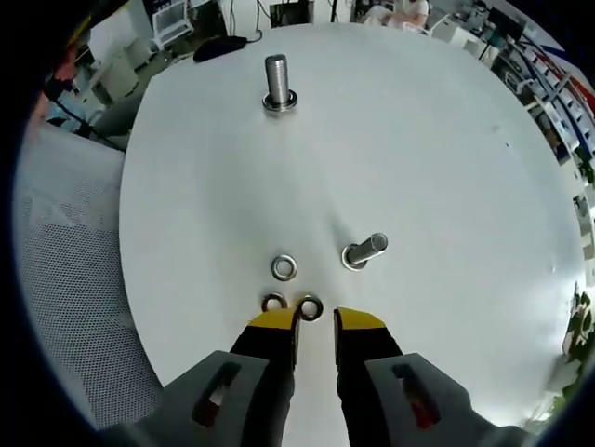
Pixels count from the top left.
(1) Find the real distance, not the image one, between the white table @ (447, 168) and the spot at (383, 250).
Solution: Roughly 16 cm in a straight line.
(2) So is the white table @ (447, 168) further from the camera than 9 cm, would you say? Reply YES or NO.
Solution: YES
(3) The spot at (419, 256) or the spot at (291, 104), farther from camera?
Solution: It's the spot at (291, 104).
